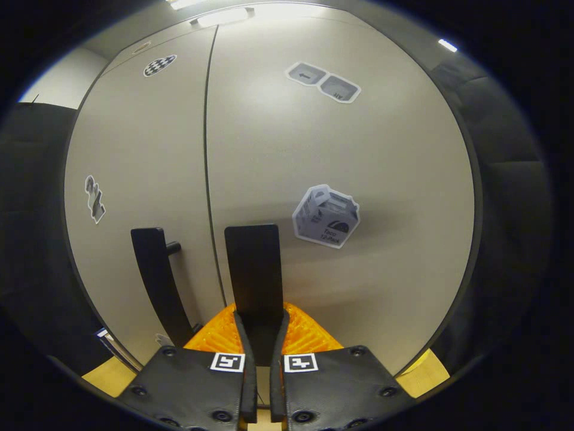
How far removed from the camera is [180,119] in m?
0.130

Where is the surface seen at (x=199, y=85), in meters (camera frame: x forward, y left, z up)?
(0.126, 0.077, 0.140)

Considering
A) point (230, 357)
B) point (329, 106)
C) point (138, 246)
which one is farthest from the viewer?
point (329, 106)

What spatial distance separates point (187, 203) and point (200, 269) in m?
0.064

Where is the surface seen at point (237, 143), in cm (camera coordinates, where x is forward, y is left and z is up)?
(13.3, 3.6, 6.3)

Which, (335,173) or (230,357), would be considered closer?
(230,357)

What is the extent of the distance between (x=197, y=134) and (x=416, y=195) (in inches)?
7.55

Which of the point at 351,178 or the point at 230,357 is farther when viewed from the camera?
the point at 351,178

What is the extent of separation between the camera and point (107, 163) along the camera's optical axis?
0.131 metres

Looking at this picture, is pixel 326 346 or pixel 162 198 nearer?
pixel 326 346

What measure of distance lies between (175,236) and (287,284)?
0.338ft

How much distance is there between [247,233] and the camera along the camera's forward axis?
0.347 feet

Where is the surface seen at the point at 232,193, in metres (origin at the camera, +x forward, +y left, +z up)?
(0.137, 0.040, 0.019)

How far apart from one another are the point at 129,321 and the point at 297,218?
0.872ft

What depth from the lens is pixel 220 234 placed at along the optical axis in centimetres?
13.9

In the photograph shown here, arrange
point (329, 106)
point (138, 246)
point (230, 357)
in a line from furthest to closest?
point (329, 106) → point (138, 246) → point (230, 357)

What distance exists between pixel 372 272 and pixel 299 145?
129 mm

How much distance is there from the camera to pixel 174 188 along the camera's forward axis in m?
0.136

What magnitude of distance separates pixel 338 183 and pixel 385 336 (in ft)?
0.639

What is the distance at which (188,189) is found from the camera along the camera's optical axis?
13.6cm

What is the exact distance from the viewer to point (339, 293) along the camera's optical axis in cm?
14.5

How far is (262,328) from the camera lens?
11.0 centimetres

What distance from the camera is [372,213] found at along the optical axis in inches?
5.45
